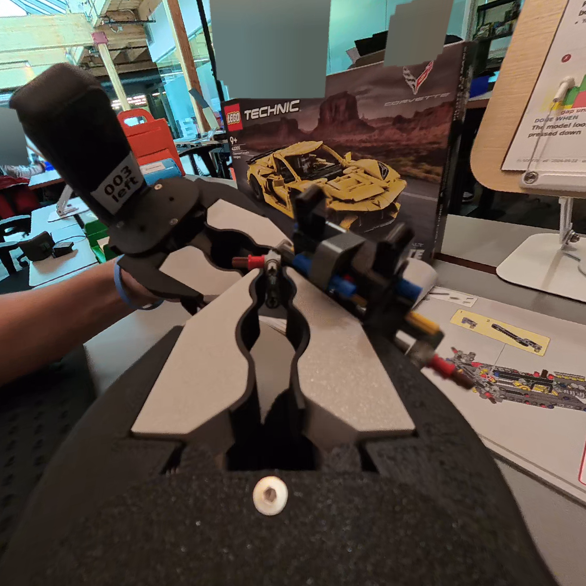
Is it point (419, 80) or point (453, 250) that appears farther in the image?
point (453, 250)

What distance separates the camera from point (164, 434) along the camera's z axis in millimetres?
61

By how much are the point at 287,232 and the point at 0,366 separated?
46.2 cm

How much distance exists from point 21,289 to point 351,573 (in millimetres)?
1627

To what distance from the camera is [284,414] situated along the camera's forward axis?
271 mm

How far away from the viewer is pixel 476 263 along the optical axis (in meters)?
0.441

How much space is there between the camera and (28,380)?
0.330 metres

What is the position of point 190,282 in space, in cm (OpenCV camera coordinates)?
(-6.4, -0.6, 17.1)

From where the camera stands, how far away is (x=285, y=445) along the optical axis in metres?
0.246

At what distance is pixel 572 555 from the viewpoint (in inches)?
6.86

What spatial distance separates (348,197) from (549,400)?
1.124 ft

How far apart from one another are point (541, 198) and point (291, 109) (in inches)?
96.57

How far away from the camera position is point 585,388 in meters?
0.256

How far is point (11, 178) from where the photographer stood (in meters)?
2.356

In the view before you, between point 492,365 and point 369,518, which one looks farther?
point 492,365

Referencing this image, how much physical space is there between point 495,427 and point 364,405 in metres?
0.237

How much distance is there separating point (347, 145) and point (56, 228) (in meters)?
1.157

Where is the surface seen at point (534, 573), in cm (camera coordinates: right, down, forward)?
(3.7, 4.4, 4.5)

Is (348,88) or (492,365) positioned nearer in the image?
(492,365)

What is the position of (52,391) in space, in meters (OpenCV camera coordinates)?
(-0.281, 0.115, 0.310)

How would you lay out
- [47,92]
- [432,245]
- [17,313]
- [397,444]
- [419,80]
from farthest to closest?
[432,245] → [419,80] → [17,313] → [47,92] → [397,444]

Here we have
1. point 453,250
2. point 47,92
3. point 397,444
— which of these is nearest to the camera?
point 397,444

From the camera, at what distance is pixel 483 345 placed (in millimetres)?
308
